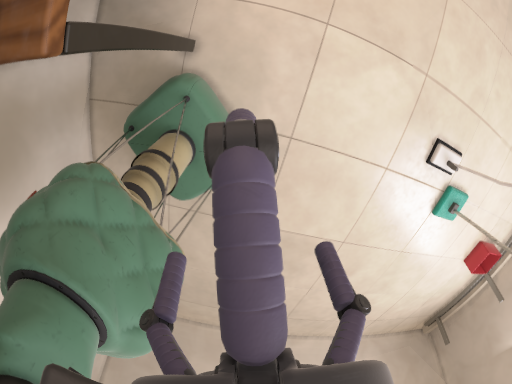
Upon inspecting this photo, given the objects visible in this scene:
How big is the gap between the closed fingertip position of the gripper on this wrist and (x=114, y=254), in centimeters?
26.7

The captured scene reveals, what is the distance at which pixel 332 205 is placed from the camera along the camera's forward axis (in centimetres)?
128.1

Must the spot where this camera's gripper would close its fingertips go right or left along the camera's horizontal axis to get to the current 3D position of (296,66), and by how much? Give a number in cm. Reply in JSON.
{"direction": "right", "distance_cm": 18.3}

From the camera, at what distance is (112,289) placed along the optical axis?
0.813ft

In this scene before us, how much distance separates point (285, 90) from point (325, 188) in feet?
1.88

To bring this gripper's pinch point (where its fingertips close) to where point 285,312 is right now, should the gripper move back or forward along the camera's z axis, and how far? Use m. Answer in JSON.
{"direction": "back", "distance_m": 0.092}

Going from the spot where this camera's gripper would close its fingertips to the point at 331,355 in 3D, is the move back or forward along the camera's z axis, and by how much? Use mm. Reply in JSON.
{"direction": "back", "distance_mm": 55}

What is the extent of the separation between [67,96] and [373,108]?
4.972 feet

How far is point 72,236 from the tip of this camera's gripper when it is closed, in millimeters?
260

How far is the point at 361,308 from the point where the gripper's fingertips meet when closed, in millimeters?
82

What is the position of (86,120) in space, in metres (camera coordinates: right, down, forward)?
(-0.964, -0.407, 0.999)

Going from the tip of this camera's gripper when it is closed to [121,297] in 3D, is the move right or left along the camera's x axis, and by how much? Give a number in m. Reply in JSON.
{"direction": "left", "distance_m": 0.186}

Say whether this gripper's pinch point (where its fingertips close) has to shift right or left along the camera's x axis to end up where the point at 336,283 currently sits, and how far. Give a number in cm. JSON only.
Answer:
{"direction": "right", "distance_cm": 5.1}

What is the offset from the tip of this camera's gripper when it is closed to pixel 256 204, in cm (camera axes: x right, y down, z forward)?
(0.5, -1.4, -9.0)

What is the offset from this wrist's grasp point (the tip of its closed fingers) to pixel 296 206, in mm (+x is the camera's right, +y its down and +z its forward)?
(238, 67, 1162)

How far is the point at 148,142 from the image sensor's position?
89.9 centimetres

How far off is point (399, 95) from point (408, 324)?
3172mm

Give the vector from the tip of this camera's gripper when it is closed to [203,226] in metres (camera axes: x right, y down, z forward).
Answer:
(-0.328, 0.202, 1.275)

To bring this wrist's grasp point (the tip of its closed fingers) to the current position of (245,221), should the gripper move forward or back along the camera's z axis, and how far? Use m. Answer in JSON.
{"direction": "back", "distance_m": 0.091}

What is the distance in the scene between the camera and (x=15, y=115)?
1.604ft
